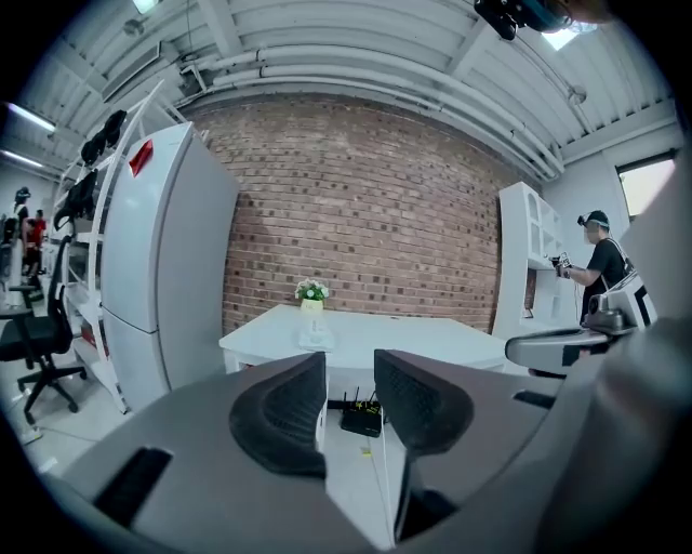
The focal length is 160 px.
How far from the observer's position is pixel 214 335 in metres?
0.797

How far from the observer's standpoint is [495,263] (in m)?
1.194

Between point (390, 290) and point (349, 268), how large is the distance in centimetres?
31.2

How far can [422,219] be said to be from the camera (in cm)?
108.2

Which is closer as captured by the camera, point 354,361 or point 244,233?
point 354,361

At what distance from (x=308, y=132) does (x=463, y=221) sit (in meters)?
1.382

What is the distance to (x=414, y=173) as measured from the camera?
3.500 feet

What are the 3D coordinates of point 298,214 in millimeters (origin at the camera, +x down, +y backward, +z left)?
(-383, -982, 309)

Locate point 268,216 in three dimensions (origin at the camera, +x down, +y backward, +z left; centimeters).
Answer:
(-37.3, -95.8, 50.6)

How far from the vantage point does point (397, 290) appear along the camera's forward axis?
1.074m

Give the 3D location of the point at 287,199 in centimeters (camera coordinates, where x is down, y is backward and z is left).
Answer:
(-48.8, -96.8, 39.2)

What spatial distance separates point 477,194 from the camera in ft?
3.767

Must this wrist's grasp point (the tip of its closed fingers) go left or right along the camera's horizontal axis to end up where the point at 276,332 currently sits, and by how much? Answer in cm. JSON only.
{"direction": "left", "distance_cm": 27.0}

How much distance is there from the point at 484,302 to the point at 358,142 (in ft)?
5.502

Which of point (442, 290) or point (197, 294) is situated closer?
point (197, 294)

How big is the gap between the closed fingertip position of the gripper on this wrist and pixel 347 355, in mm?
407

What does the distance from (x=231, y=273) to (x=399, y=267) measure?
3.660 ft

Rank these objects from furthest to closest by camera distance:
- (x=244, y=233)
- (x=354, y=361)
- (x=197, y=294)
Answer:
1. (x=244, y=233)
2. (x=197, y=294)
3. (x=354, y=361)

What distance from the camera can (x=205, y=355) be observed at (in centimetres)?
69.8

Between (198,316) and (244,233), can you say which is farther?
(244,233)

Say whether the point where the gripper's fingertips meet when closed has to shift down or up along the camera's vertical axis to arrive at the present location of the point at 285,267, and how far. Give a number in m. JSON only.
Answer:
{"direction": "up", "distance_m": 0.098}

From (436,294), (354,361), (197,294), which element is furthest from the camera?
(436,294)

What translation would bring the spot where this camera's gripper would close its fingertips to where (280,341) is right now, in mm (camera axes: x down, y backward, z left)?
(166, -384, 228)

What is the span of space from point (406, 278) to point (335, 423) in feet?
3.602

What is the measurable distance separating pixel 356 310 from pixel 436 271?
0.647 m

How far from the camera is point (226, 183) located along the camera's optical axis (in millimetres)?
726

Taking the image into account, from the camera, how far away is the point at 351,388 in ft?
3.365
